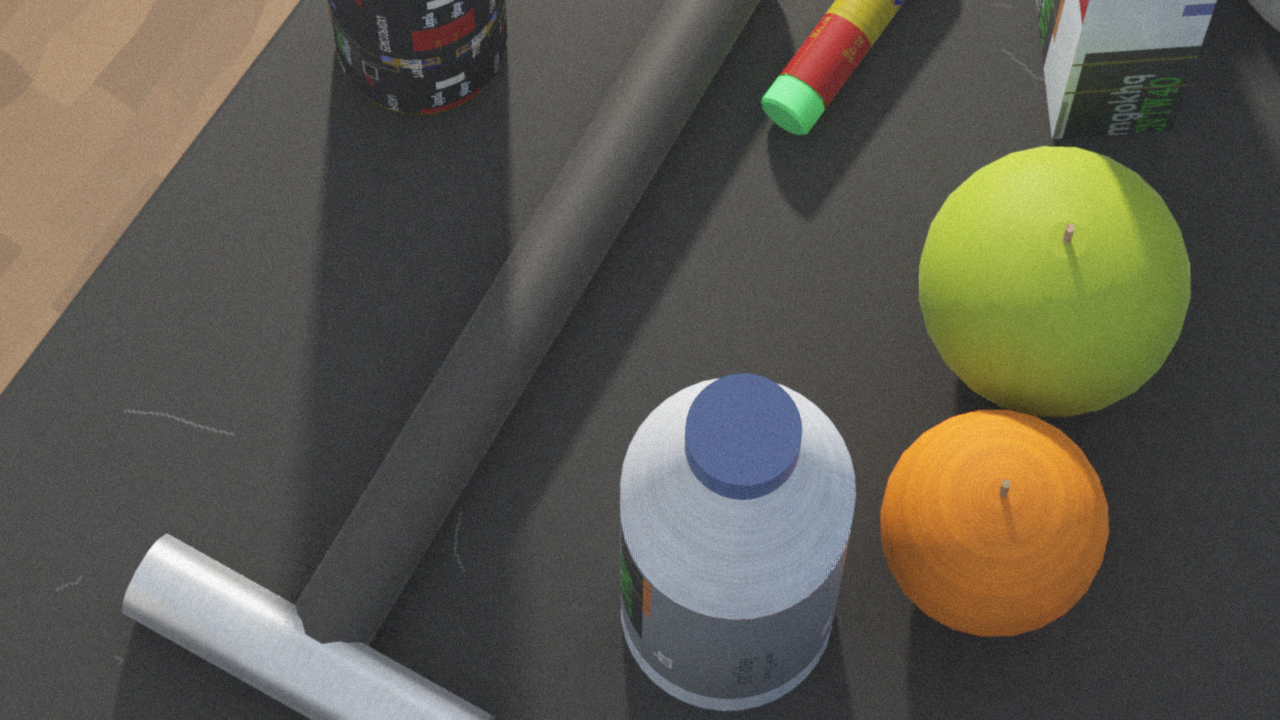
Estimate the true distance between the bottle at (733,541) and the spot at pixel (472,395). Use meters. 0.16
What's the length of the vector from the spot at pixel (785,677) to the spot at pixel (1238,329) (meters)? 0.18
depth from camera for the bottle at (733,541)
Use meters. 1.10
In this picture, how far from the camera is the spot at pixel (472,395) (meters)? 1.24
